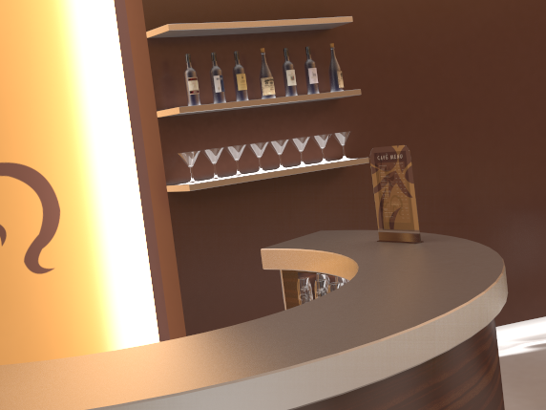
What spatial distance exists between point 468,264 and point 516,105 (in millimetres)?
3263

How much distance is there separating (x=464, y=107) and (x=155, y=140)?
2.22 m

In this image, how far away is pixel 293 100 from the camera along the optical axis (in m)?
4.96

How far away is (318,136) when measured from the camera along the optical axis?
5.16m

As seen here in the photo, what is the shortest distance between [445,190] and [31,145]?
272 centimetres

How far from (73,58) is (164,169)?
106 centimetres

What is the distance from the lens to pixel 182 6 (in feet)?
15.9

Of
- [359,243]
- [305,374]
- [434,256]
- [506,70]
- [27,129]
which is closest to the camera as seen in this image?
[305,374]

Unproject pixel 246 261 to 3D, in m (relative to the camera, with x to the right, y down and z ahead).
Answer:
(-0.16, 0.34, 5.09)

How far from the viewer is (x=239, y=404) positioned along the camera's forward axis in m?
1.89

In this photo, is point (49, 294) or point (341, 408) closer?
point (341, 408)

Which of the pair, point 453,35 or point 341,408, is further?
point 453,35

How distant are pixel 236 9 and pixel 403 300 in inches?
118

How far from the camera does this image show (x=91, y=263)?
530 cm

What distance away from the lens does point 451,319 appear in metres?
2.28

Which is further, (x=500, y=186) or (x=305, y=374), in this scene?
(x=500, y=186)

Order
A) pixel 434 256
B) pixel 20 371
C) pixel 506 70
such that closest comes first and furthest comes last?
pixel 20 371 → pixel 434 256 → pixel 506 70

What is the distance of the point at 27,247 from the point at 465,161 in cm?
293

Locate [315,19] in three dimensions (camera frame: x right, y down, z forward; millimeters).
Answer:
(253, -1104, 5026)

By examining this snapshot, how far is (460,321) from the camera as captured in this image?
2.32 m

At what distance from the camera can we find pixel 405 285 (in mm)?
2707

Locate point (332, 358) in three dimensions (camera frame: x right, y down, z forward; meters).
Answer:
(0.14, 0.36, 2.00)

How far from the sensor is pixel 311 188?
533cm
